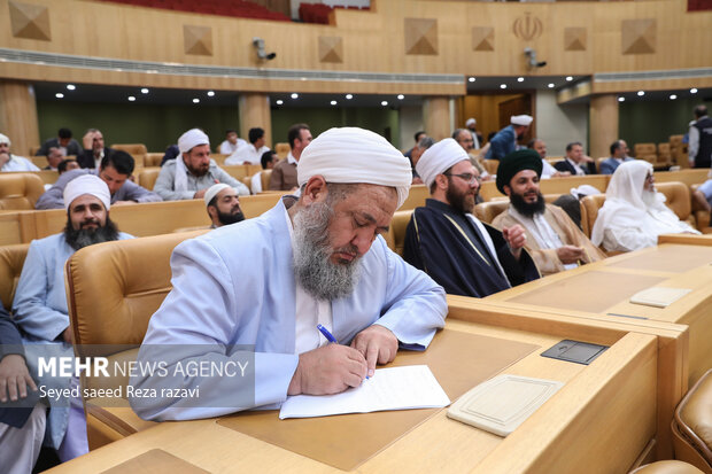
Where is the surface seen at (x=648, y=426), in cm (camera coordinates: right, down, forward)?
(71, 46, 127)

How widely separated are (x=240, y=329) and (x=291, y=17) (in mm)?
15314

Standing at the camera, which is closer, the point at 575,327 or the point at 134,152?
the point at 575,327

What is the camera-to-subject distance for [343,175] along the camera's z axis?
1.28 m

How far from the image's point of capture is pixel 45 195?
14.5 feet

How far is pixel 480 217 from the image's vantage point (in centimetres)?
355

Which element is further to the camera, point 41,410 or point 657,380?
point 41,410

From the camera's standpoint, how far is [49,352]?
2.16 metres

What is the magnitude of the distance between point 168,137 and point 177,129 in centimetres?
37

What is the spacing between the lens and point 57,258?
2385mm

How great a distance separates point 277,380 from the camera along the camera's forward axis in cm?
109

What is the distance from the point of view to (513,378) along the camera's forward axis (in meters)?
1.12

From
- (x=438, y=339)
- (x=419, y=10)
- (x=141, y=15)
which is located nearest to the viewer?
(x=438, y=339)

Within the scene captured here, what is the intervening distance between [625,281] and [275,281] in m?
1.56

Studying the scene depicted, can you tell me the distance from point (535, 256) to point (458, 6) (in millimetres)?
12172

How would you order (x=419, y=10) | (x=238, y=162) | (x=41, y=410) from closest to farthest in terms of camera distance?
(x=41, y=410), (x=238, y=162), (x=419, y=10)

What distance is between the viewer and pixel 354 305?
1413mm

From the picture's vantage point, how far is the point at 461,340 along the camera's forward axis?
1.44 meters

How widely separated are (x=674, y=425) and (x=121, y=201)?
162 inches

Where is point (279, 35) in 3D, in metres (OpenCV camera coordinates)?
(-1.79, -4.73, 12.20)

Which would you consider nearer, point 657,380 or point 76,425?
point 657,380

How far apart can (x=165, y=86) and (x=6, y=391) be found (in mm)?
10633

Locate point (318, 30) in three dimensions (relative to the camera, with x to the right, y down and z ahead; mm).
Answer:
(-896, -4963, 12523)
